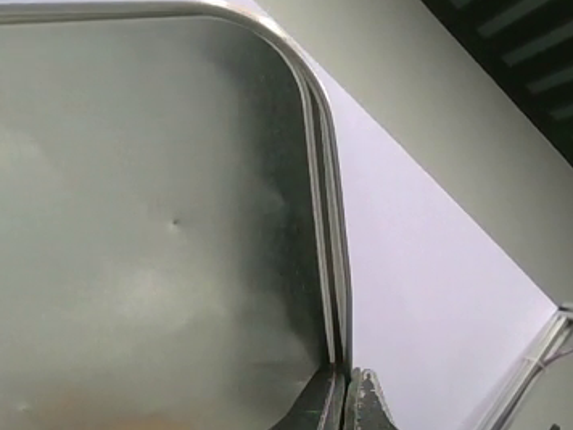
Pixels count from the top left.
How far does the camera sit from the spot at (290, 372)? The depth is 15.4 cm.
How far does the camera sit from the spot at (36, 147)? The depth is 17.7 cm.
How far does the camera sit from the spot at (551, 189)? The depth is 223.6 cm.
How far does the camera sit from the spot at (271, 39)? The depth is 15.9 cm.
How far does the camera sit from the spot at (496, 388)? The depth is 86.7 cm.
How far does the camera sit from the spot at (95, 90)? The depth is 17.3 cm.
